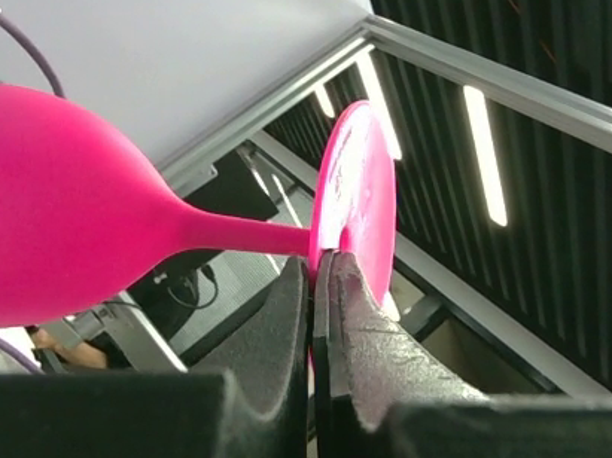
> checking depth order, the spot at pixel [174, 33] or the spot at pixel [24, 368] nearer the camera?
The spot at pixel [24, 368] sits closer.
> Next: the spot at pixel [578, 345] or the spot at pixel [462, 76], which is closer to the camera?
The spot at pixel [462, 76], by the look of it.
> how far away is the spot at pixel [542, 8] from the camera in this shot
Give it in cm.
Roughly 218.2 centimeters.
